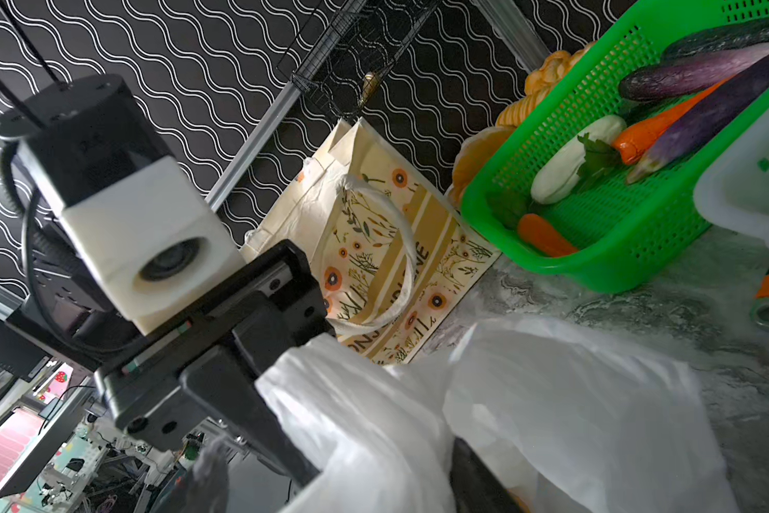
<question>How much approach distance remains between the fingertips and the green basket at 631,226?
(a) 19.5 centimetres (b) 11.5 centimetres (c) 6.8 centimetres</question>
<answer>(a) 19.5 centimetres</answer>
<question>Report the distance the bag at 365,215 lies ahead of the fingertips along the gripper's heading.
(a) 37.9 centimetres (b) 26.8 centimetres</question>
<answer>(a) 37.9 centimetres</answer>
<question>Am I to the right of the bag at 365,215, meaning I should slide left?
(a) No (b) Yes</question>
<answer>(a) No</answer>
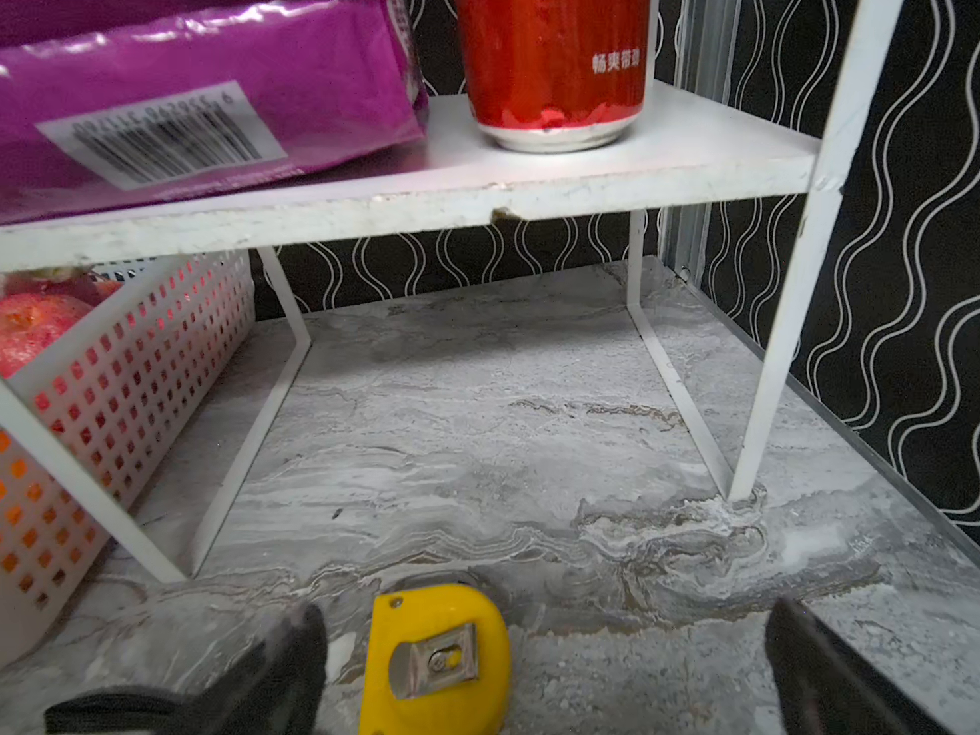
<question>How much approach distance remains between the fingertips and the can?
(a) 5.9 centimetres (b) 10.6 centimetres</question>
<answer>(b) 10.6 centimetres</answer>
